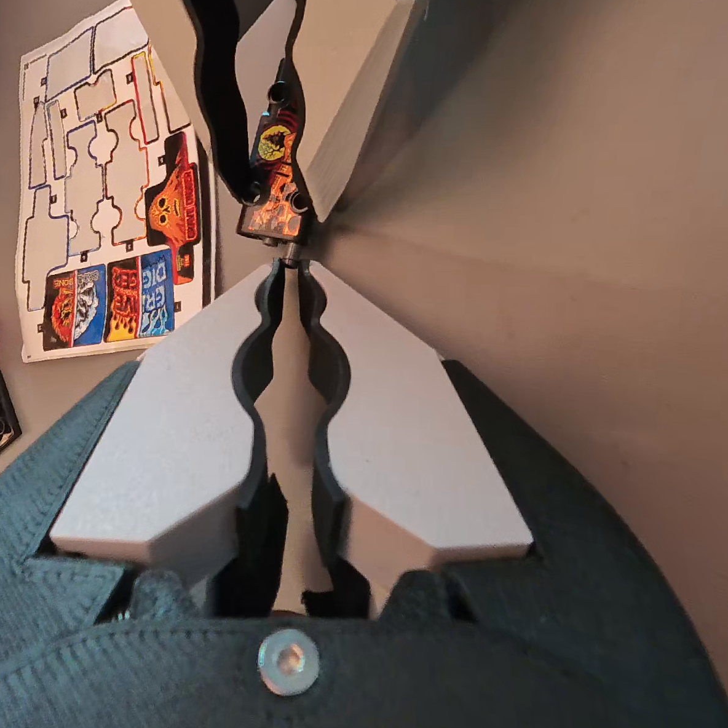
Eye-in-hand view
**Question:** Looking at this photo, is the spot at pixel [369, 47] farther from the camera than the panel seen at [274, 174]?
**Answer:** No.

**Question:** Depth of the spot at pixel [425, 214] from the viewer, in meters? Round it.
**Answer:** It's 0.14 meters away.

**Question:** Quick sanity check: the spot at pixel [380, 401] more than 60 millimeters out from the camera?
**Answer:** Yes.

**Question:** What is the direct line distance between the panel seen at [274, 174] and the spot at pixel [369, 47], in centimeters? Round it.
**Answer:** It's about 6 centimeters.

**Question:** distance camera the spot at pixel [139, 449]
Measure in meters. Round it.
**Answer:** 0.07 meters or so.

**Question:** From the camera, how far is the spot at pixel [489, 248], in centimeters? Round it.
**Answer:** Looks like 14 centimeters.

